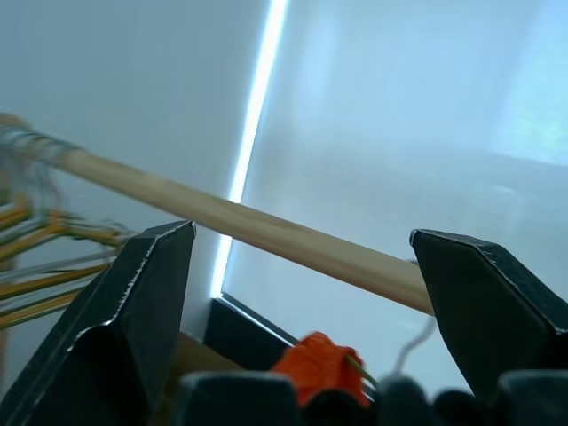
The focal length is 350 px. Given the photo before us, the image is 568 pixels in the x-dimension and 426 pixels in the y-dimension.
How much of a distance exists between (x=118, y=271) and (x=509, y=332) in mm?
77

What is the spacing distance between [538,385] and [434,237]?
0.048 metres

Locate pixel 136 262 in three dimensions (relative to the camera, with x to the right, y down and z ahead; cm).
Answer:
(-2.9, 1.0, 7.0)

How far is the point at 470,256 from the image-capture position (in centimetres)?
7.8

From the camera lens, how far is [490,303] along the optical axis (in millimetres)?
71

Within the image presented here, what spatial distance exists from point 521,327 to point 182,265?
0.079m

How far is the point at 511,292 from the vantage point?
66mm

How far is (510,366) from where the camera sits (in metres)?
0.067

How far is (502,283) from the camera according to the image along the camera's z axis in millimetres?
68

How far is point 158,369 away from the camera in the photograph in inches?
2.88

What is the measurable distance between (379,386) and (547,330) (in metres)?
0.031

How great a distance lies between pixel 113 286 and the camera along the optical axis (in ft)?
0.212

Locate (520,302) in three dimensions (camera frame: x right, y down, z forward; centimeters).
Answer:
(4.5, 1.7, 6.4)

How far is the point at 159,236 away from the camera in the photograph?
0.261ft

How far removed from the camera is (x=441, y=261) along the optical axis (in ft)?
0.300

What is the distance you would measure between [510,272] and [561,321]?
0.012 m

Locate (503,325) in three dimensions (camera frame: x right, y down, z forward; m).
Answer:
(0.044, 0.022, 0.068)
